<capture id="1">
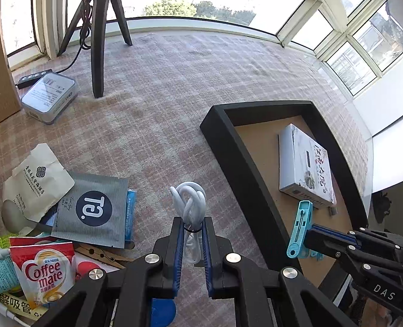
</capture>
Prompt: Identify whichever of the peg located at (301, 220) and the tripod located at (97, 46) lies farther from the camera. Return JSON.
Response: {"value": "tripod"}

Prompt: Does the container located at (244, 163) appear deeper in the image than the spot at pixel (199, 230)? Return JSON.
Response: {"value": true}

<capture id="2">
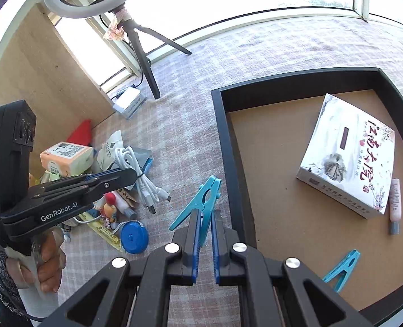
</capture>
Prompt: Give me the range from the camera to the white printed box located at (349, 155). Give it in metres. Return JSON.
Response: {"value_m": 0.138}

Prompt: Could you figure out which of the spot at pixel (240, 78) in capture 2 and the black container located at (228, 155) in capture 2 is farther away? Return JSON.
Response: {"value": "spot at pixel (240, 78) in capture 2"}

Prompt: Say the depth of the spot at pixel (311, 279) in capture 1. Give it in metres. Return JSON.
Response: {"value_m": 0.226}

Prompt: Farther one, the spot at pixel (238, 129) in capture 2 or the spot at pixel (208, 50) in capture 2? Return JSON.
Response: {"value": "spot at pixel (208, 50) in capture 2"}

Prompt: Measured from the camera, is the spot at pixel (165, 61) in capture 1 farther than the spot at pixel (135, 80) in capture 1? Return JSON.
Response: {"value": true}

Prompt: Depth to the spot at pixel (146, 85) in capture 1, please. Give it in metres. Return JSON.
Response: {"value_m": 0.261}

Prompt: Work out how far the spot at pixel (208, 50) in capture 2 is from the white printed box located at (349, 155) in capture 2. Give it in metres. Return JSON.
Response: {"value_m": 0.378}

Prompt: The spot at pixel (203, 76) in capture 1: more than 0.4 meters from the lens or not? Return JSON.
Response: {"value": false}

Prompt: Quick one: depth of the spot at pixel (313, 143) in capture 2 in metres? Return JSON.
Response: {"value_m": 0.161}

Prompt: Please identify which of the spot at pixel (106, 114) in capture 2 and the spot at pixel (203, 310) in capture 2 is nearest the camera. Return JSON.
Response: {"value": "spot at pixel (203, 310) in capture 2"}

